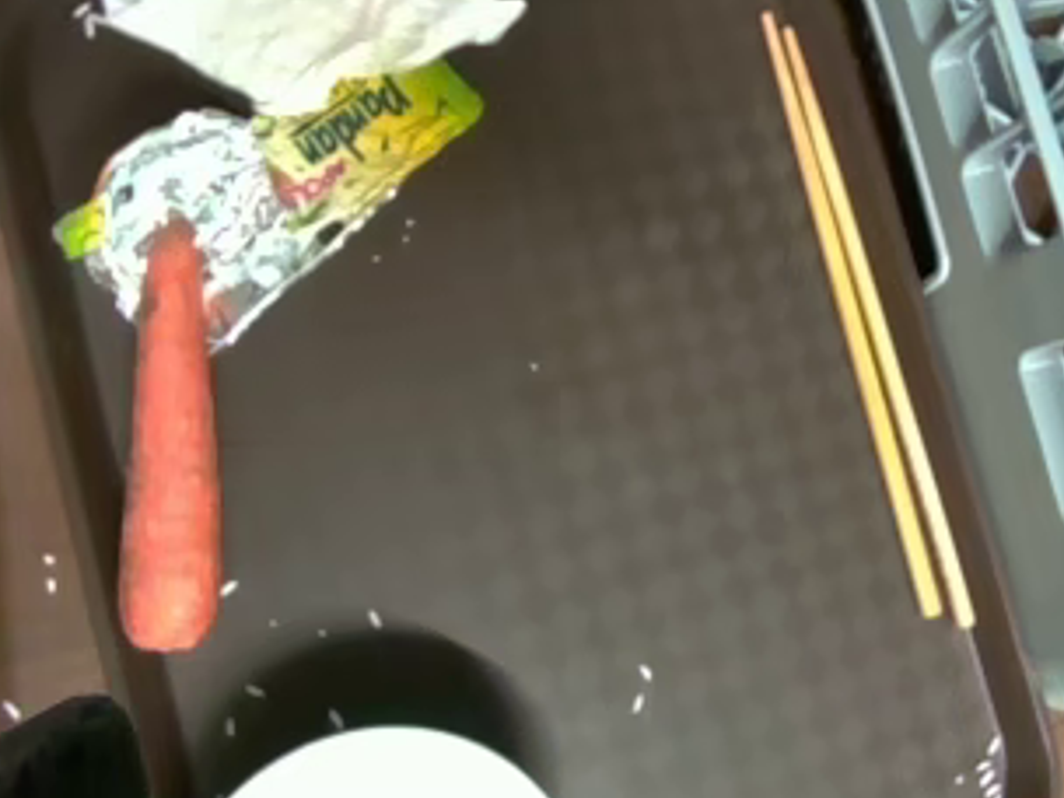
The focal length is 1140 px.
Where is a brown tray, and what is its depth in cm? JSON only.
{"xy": [551, 474], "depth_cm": 39.5}
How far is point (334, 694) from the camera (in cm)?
36.7
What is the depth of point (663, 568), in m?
0.40
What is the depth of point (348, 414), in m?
0.38
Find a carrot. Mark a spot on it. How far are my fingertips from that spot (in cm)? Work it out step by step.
Where the fingertips would meet: at (669, 757), depth: about 9.5 cm
Carrot: at (169, 533), depth: about 33.8 cm
Forward = object depth - fingertip depth = 33.8 - 9.5 = 24.3 cm
Right of the fingertips: about -15.2 cm
Down from the fingertips: about 2.0 cm
Straight-line distance = sqrt(forward^2 + right^2 + down^2) = sqrt(24.3^2 + (-15.2)^2 + 2.0^2) = 28.7 cm
